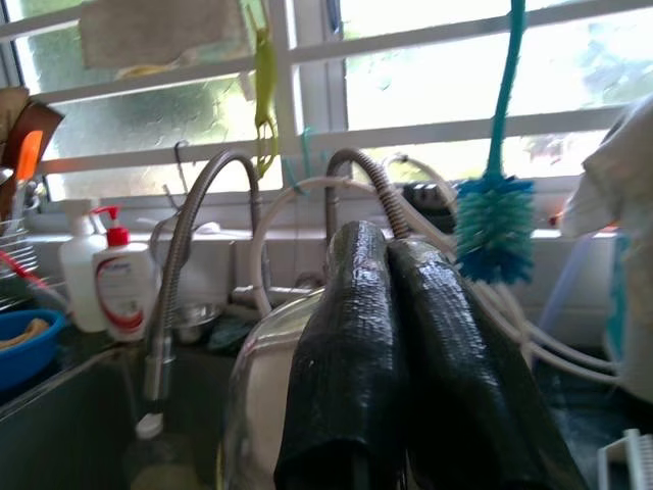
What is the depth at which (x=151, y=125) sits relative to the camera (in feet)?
2.073

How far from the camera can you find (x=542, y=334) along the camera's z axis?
38.9 cm

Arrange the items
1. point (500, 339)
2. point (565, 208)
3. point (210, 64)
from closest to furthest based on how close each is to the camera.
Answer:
point (500, 339) → point (565, 208) → point (210, 64)

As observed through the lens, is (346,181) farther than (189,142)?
No

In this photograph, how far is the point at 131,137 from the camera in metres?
0.649

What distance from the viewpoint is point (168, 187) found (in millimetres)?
603

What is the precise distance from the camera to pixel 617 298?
349 mm

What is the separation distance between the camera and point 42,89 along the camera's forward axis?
68.1 cm

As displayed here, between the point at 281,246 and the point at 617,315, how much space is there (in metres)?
0.365

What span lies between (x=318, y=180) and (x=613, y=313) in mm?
310

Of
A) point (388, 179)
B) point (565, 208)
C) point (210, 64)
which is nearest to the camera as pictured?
point (388, 179)

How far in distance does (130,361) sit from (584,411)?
1.798 ft

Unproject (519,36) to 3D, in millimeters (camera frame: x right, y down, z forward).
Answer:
(172, -180, 358)

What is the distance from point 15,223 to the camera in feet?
2.101

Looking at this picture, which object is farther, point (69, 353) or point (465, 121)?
point (69, 353)

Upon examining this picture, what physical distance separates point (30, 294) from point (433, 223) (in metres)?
0.689

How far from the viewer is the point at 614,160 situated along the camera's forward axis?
30.9cm

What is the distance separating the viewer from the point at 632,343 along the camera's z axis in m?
0.321

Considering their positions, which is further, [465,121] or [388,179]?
[465,121]

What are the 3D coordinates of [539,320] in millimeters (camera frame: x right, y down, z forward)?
(217, 82, 413)

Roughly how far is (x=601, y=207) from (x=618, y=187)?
6.2 cm

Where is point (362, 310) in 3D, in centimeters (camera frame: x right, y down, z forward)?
(0.5, 1.1, 6.1)

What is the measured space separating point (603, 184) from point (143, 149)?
23.96 inches
